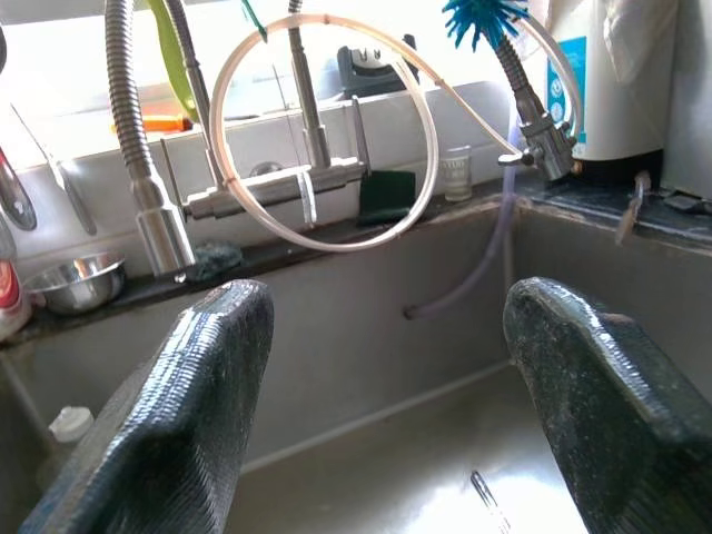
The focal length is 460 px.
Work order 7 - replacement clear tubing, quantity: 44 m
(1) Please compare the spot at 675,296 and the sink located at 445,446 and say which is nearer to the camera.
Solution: The spot at 675,296
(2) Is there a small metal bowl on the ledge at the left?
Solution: Yes, a shiny metal bowl sits on the ledge at the left.
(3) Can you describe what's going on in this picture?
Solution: Two dark gripper fingers reach over a grey sink, with metal taps, a looped clear hose and assorted items along the back ledge.
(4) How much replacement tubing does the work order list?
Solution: 44 m
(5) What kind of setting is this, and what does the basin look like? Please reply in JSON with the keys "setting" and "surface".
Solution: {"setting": "a sink area with taps and hoses", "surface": "smooth grey basin"}
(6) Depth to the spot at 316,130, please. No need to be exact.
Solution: Approx. 43 cm
